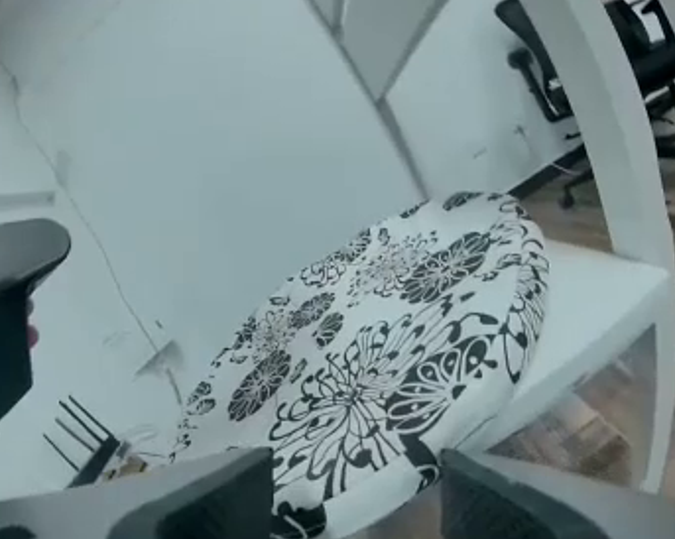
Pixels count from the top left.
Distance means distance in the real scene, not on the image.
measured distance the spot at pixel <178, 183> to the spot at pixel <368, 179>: 0.86 m
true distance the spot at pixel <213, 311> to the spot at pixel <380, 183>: 1.01 m
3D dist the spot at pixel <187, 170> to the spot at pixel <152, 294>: 0.60 m
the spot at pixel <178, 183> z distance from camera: 1.28 m
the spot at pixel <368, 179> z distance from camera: 1.31 m
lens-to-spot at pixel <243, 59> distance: 1.18 m
